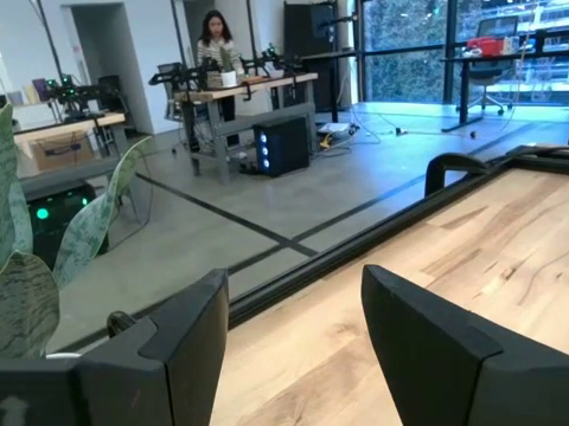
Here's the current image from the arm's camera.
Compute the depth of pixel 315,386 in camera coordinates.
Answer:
Relative to the camera, pixel 315,386 sits at a depth of 30.7 cm.
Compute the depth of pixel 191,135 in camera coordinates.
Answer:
Relative to the camera, pixel 191,135 sits at a depth of 374.7 cm.
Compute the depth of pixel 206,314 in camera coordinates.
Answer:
Relative to the camera, pixel 206,314 sits at a depth of 7.9 cm.
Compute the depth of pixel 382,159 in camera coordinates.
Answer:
Relative to the camera, pixel 382,159 sits at a depth of 380.8 cm.
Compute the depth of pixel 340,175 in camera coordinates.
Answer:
Relative to the camera, pixel 340,175 sits at a depth of 344.9 cm.
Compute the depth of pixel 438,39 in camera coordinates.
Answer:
Relative to the camera, pixel 438,39 sits at a depth of 476.3 cm.
